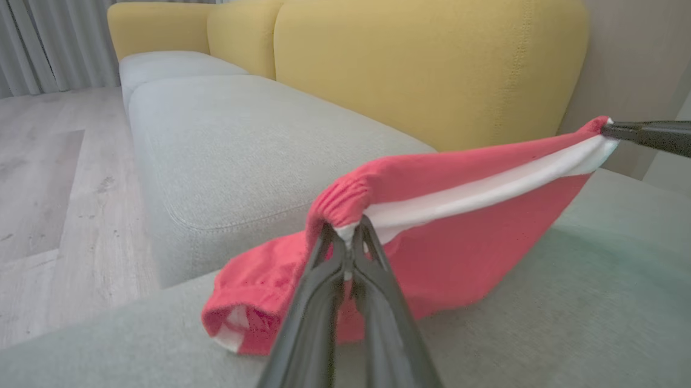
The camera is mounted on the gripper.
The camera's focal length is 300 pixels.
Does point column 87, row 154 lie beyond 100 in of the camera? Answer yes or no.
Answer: no
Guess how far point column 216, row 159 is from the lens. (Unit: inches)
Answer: 19.9 in from the camera.
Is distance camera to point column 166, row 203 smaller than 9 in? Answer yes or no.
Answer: no
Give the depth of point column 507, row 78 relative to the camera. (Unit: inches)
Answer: About 22.3 in from the camera.
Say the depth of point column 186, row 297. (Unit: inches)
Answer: Estimated at 9.4 in.
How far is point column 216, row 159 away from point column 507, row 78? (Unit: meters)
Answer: 0.558 m or so.
